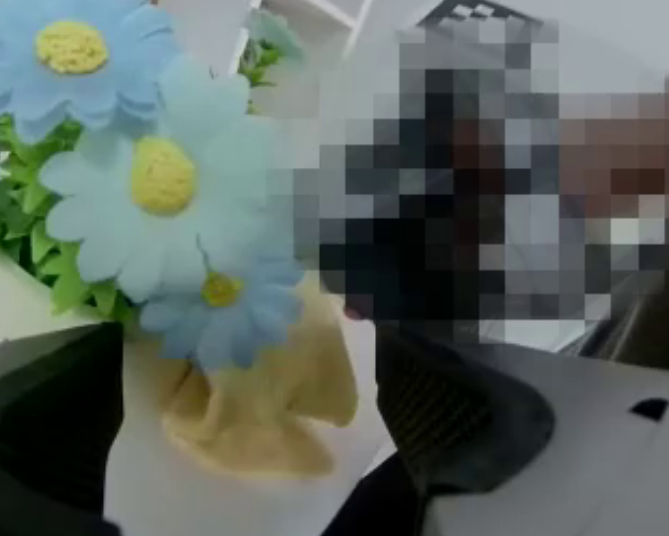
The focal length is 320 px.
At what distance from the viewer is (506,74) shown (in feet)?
0.380

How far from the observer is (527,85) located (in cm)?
11.4

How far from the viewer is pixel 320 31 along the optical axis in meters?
0.517

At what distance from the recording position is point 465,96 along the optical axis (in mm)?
120

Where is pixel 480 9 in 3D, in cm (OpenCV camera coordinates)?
(8.2, -12.1, 12.9)

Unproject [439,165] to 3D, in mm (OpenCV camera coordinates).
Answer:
(44, -40, 130)

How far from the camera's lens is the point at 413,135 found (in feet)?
0.424

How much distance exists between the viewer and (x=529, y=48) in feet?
0.393

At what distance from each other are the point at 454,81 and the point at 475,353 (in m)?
0.107

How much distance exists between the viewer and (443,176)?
0.131 metres

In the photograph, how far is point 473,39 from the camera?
4.79 inches

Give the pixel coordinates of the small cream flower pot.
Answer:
(11, 303)

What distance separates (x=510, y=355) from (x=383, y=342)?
1.36 inches

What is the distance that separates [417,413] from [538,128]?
0.352 feet

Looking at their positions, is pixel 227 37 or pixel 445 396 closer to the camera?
pixel 445 396

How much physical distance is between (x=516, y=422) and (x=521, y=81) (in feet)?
0.405
